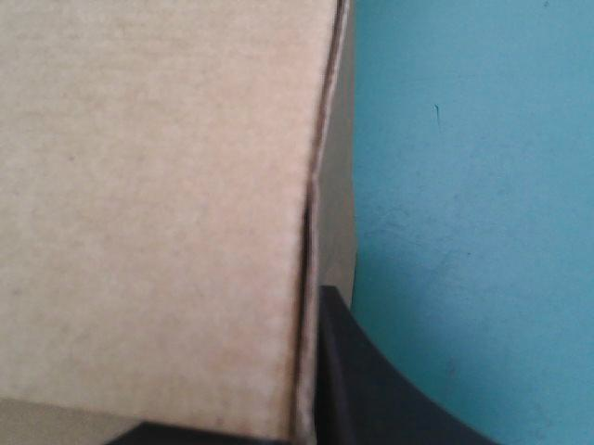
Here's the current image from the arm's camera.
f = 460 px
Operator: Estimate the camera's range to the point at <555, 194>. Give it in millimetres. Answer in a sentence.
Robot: From where the picture was taken, the point at <555, 194> is about 237 millimetres away.
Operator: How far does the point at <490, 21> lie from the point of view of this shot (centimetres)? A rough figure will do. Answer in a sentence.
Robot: The point at <490, 21> sits 27 centimetres from the camera.
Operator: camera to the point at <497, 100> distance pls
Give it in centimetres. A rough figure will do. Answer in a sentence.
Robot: Seen from the camera, the point at <497, 100> lies at a depth of 26 centimetres.
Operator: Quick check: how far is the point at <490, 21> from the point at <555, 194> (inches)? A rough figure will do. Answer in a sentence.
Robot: The distance of the point at <490, 21> from the point at <555, 194> is about 4 inches.
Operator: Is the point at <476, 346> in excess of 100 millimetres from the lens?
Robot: Yes
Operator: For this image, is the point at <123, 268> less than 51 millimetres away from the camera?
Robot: No
